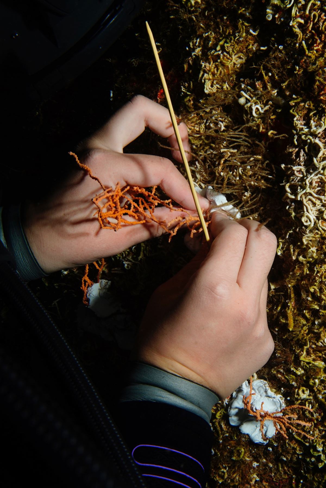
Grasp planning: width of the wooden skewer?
0.3 cm

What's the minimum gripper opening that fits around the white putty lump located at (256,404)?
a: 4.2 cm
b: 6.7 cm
a

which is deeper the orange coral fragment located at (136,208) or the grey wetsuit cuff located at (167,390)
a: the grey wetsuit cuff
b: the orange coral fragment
b

